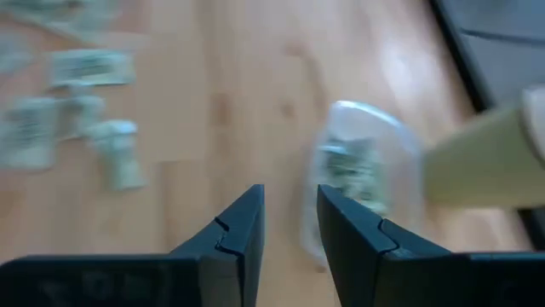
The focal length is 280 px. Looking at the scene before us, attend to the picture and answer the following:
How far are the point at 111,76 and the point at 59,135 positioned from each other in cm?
6.3

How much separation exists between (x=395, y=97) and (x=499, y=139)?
132 mm

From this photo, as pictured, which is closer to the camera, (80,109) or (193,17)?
(80,109)

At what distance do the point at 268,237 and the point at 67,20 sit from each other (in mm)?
256

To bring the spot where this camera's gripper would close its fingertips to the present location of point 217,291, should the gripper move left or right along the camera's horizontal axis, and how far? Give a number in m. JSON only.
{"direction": "left", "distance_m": 0.018}

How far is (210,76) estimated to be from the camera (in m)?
0.267

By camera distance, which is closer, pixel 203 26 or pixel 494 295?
pixel 494 295

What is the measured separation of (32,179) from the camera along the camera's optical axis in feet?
0.636

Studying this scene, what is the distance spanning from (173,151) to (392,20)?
0.350 metres

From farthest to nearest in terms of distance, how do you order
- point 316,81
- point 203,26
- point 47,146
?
point 316,81, point 203,26, point 47,146

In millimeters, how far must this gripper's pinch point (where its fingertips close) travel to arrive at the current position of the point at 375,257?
49

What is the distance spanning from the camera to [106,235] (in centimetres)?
19.7

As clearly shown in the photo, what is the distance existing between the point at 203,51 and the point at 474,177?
0.279m

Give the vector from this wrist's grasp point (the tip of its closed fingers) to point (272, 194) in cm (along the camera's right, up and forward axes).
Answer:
(-0.9, -1.9, 13.8)

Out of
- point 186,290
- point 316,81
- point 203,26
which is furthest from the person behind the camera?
point 316,81

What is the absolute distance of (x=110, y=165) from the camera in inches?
8.23

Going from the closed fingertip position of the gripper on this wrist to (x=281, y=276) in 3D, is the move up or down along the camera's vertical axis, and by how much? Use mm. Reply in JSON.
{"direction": "down", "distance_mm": 83}

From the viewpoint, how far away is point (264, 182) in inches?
9.77

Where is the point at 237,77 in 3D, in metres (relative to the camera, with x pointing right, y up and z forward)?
(-0.033, 0.074, 0.276)

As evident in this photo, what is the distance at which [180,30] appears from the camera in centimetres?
27.3

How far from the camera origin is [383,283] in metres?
0.060

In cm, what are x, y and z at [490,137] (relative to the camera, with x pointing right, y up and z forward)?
(18.5, 1.2, 23.1)

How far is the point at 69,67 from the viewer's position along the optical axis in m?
0.224

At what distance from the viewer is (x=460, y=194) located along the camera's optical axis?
10.55 inches

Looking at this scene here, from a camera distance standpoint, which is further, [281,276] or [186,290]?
[281,276]

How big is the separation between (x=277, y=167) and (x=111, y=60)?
6.77 inches

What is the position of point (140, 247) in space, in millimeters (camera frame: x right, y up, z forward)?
(-95, -70, 201)
